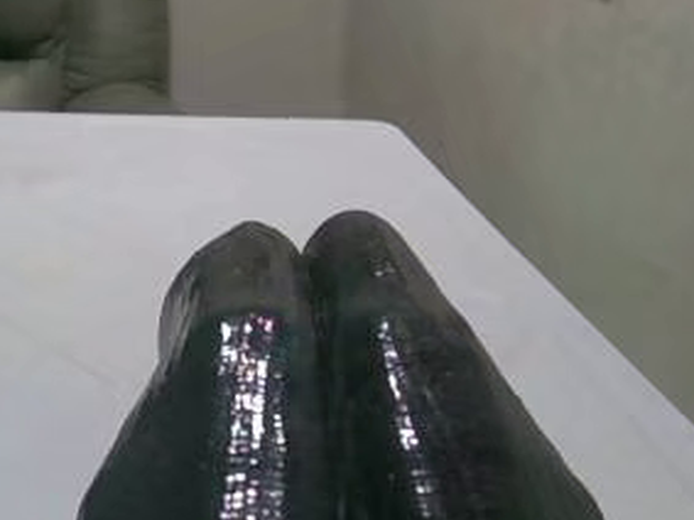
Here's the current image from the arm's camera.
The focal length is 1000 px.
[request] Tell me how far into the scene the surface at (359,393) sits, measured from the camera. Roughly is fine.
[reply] Around 7 centimetres.
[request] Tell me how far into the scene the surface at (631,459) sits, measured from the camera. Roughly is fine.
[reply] Around 40 centimetres.
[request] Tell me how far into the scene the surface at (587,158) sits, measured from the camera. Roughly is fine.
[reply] Around 97 centimetres.
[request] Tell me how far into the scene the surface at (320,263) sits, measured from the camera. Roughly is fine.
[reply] Around 9 centimetres.
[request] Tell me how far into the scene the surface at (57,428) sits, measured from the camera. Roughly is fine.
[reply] Around 37 centimetres.
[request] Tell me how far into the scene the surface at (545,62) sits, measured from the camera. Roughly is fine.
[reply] Around 105 centimetres.
